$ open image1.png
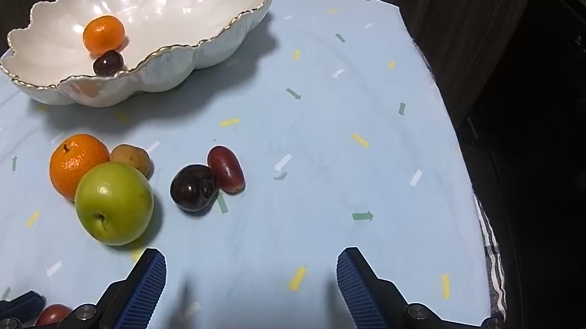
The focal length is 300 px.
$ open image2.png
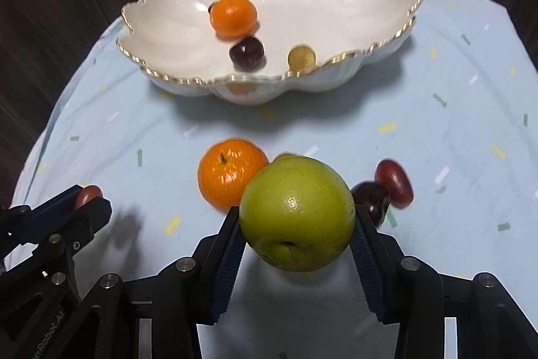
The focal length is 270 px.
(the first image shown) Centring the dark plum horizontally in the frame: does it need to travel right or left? right
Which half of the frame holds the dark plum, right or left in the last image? right
